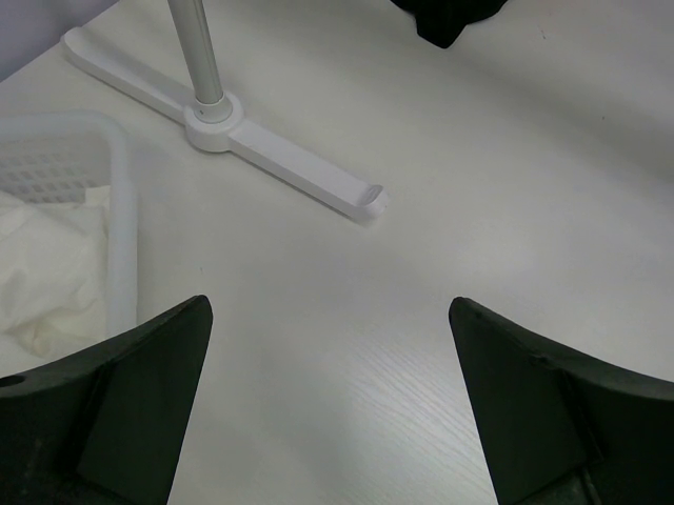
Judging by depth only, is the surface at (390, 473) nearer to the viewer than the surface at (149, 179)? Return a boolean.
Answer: true
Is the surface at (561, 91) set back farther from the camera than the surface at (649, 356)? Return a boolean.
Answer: true
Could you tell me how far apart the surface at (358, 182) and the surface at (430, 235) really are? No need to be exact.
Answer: It's about 3in.
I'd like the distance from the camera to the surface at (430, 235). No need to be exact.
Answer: Roughly 15in.
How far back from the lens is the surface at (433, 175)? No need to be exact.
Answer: I'd estimate 16in.
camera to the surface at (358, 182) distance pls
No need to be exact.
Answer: I'd say 15in.
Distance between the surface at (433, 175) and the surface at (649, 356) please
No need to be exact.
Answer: The distance is about 10in.
